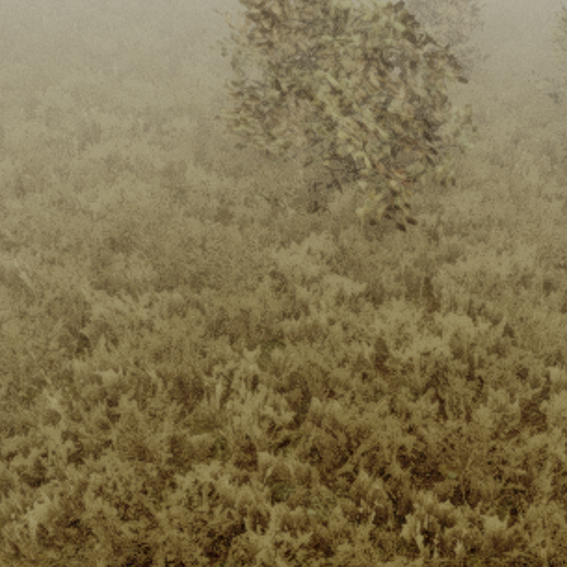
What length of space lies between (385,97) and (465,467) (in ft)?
14.5

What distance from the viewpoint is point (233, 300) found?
18.1 feet

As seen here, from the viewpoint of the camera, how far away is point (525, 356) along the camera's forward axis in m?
5.23

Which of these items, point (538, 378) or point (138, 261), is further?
point (138, 261)

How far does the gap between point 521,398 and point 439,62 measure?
12.0ft

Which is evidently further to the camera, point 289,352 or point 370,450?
point 289,352

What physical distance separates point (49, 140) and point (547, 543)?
815 cm

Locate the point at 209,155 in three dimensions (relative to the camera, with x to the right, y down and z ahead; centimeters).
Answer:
(-85, -158, 812)

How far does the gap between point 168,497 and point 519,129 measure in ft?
26.4

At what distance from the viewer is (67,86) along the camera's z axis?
9865 mm

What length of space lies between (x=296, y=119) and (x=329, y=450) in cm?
378

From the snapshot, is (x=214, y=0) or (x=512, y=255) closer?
(x=512, y=255)

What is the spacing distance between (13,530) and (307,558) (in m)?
1.91

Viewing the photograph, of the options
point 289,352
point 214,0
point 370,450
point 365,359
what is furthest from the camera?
point 214,0

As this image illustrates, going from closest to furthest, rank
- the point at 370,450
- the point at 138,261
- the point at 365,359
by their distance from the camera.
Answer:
the point at 370,450, the point at 365,359, the point at 138,261

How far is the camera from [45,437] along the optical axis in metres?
4.87

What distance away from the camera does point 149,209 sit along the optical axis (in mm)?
6678

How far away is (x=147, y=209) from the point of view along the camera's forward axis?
21.9 ft

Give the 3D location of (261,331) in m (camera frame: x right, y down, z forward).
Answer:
(-0.17, 0.50, 5.91)

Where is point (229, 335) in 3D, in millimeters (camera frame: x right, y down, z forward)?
(-467, 531, 5924)

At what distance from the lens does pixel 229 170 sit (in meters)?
8.25

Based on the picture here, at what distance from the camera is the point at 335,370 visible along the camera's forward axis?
4.75 m

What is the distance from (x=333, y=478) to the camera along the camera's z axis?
451 cm
